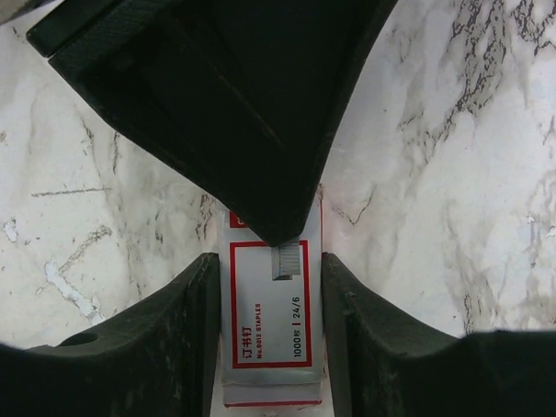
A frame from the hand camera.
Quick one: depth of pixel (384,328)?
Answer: 7.7 centimetres from the camera.
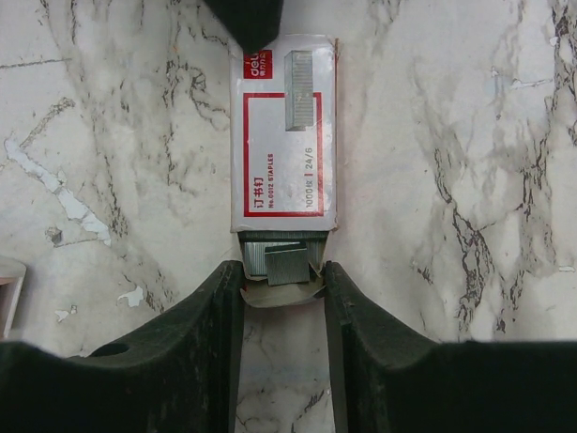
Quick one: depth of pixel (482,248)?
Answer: 15.5 centimetres from the camera.
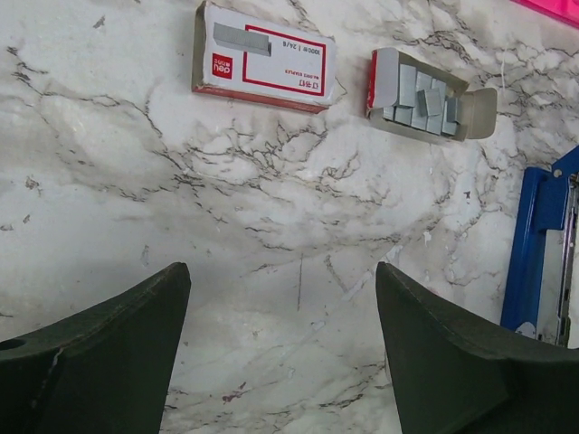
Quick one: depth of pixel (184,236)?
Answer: 19.1 centimetres from the camera.
